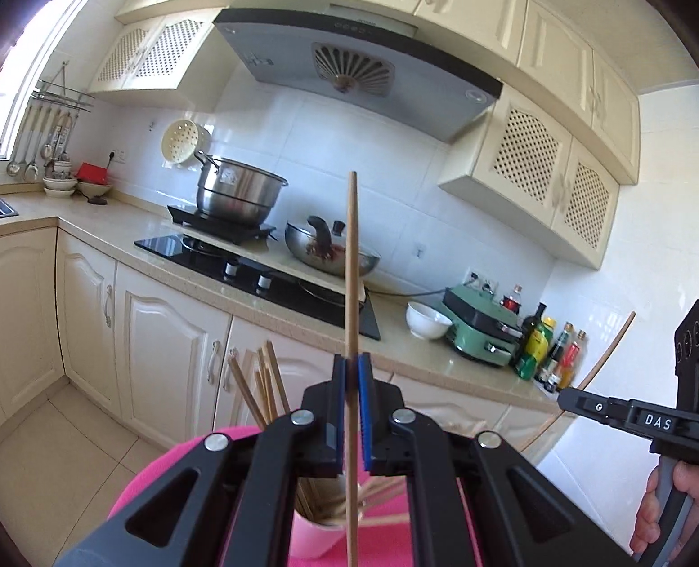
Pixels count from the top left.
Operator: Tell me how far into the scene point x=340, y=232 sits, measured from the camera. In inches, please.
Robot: 34.2 inches
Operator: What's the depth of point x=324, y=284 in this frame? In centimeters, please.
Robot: 71.0 centimeters
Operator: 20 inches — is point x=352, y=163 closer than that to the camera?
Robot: no
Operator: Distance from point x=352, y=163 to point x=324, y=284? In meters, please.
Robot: 0.611 meters
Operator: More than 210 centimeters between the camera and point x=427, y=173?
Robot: no
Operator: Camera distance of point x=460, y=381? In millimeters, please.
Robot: 629 millimeters
